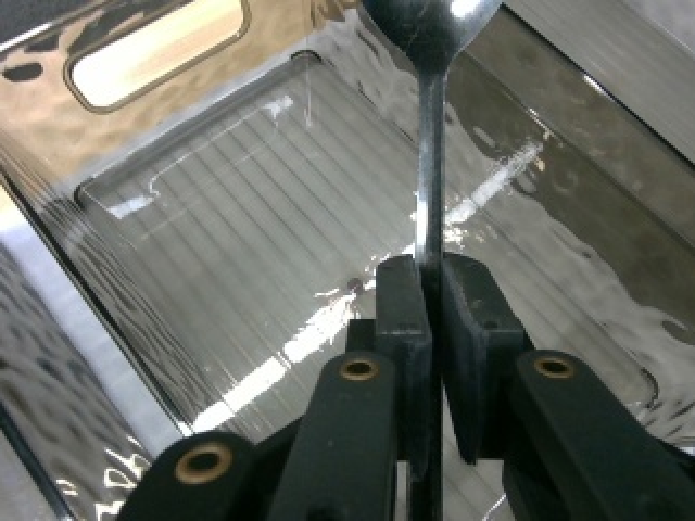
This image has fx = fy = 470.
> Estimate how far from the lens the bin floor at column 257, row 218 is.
23.6cm
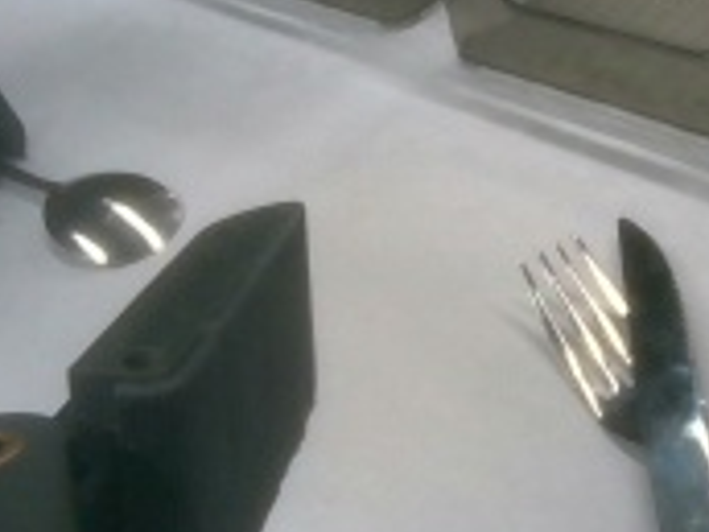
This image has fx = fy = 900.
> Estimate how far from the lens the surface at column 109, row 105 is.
37.7cm
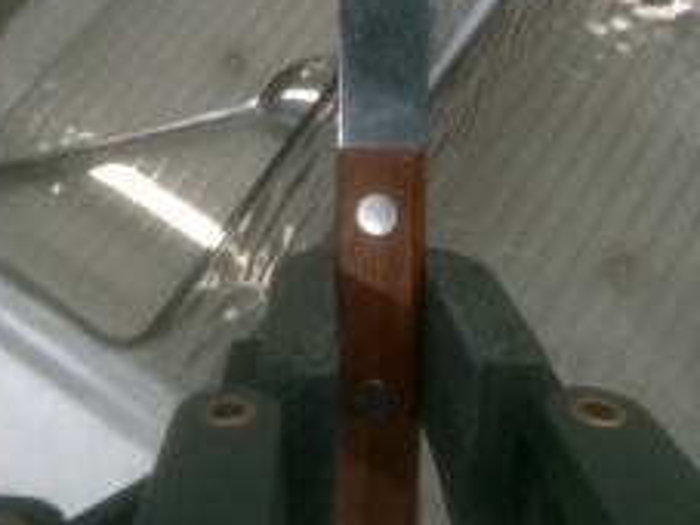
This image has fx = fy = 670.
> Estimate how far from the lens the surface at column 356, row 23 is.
8.3cm
